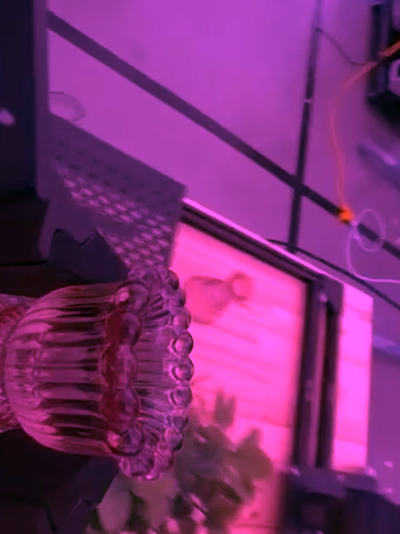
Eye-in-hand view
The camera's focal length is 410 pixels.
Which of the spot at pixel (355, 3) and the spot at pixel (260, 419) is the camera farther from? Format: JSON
{"answer": "spot at pixel (355, 3)"}
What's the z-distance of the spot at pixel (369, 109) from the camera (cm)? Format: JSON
{"answer_cm": 280}
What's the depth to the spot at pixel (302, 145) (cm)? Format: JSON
{"answer_cm": 229}
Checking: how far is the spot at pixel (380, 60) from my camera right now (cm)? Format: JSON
{"answer_cm": 279}
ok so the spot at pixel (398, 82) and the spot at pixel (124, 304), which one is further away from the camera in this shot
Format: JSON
{"answer": "spot at pixel (398, 82)"}
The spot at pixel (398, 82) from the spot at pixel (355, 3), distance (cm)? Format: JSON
{"answer_cm": 76}
